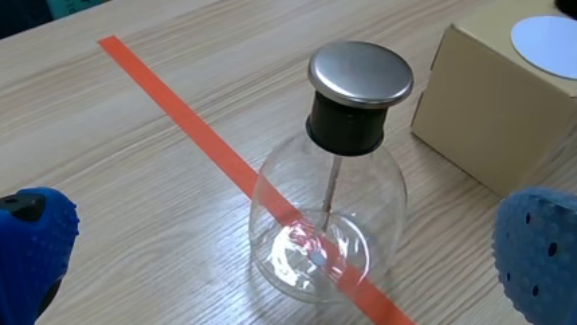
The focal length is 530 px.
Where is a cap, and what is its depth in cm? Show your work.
Location: (361, 78)
Endpoints: (357, 154), (362, 41)
Span in the image = sqrt((362 - 357)^2 + (154 - 41)^2) = 113 px
Real span: about 5.5 cm
Depth = focal length * real span / span in the image = 530 * 5.5 / 113 = 25.8 cm
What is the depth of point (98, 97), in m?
0.47
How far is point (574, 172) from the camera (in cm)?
41.3
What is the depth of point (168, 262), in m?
0.36
